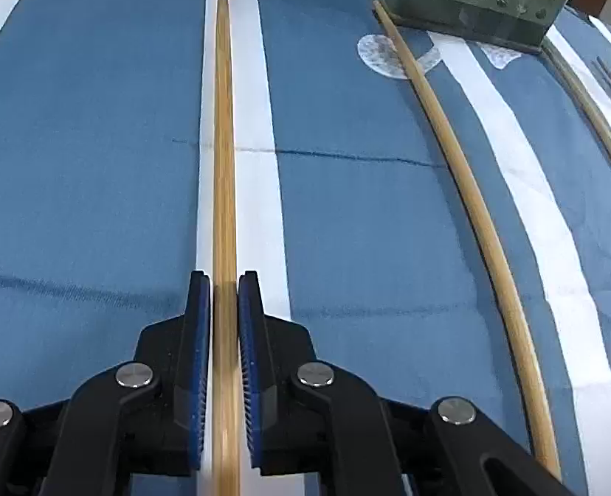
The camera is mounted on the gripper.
Depth check: which is nearer the camera, the spot at pixel (65,339) or the spot at pixel (361,160)? Answer: the spot at pixel (65,339)
Along the viewing direction, how far away is the striped tablecloth located at (2,174)? Answer: ~5.2 inches
Would the spot at pixel (571,110) be farther from the viewpoint than the spot at pixel (330,217)? Answer: yep
Quick one: depth of the spot at pixel (99,79)? Answer: ~6.5 inches
I'd like the distance from the camera to the spot at pixel (63,35). Answer: ~6.9 inches
Depth estimate for the spot at pixel (40,97), please. Answer: ~6.0 inches
Give me the direct distance from the striped tablecloth located at (2,174) to the spot at pixel (571,110). Answer: ~12.1 inches
